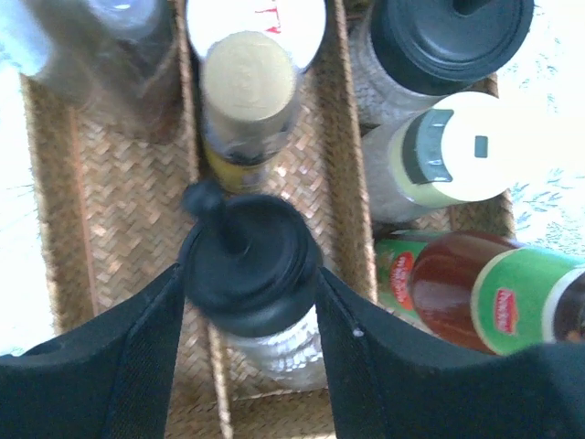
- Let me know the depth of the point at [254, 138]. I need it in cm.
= 12.8
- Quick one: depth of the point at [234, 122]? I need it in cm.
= 11.5
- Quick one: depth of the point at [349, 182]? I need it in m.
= 0.233
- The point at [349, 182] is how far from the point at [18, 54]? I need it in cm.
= 16.9
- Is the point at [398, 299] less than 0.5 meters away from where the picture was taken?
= yes
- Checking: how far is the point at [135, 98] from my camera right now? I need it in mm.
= 179
